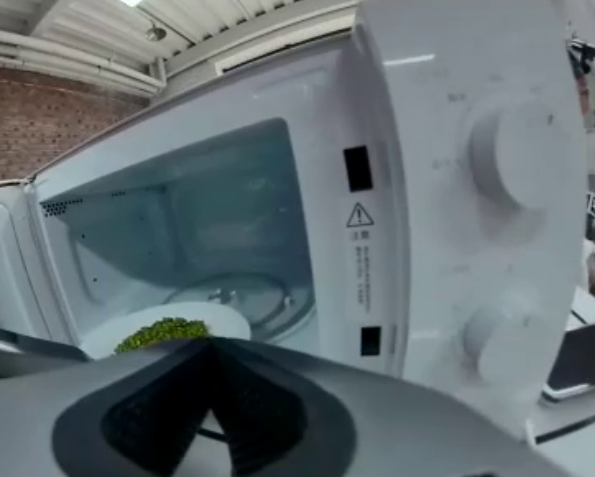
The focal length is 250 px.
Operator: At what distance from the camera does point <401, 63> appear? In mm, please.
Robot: 80 millimetres
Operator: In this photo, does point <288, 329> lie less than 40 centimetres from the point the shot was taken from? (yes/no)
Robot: yes
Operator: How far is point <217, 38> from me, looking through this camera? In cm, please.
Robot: 253.8 centimetres
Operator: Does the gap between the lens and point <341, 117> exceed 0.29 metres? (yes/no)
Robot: no
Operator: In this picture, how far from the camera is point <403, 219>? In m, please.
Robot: 0.108 metres
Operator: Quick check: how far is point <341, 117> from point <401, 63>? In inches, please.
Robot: 1.8 inches
